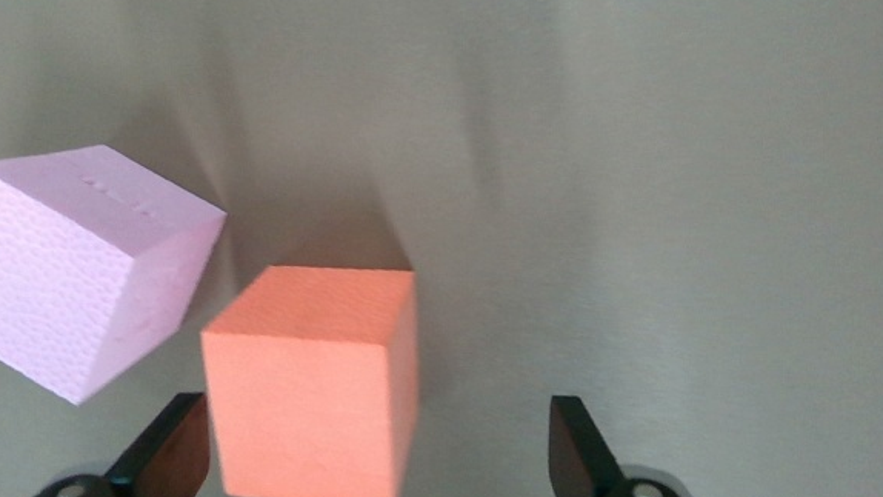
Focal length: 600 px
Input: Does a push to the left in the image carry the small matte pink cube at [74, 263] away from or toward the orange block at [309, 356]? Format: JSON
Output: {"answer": "away from"}
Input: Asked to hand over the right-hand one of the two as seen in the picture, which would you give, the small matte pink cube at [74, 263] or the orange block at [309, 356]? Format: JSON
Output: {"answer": "the orange block"}
